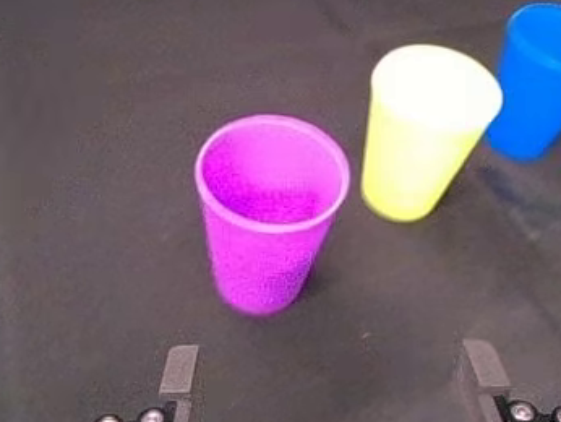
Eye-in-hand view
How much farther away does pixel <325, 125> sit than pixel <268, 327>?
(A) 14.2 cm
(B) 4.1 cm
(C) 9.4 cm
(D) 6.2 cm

(C)

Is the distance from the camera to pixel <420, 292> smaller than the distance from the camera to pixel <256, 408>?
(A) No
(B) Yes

(A)

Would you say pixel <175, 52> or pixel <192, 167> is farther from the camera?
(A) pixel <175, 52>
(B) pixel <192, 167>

(A)

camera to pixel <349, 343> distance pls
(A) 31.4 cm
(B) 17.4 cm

(A)

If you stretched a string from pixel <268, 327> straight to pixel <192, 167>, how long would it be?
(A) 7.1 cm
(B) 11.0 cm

(B)

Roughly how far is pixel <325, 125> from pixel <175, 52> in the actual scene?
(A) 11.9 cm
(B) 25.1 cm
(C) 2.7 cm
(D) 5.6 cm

(A)

